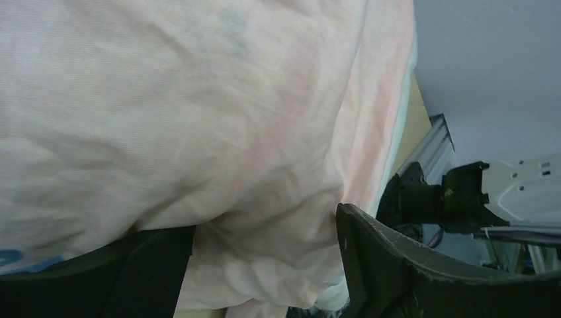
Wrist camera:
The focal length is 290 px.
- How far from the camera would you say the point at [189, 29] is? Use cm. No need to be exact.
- 10 cm
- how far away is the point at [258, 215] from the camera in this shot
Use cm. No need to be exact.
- 13 cm
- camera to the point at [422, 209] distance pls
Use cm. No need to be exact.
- 42 cm
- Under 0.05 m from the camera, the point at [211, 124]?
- no
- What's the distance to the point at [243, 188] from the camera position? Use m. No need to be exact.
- 0.11 m
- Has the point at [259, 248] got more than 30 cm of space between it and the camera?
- no
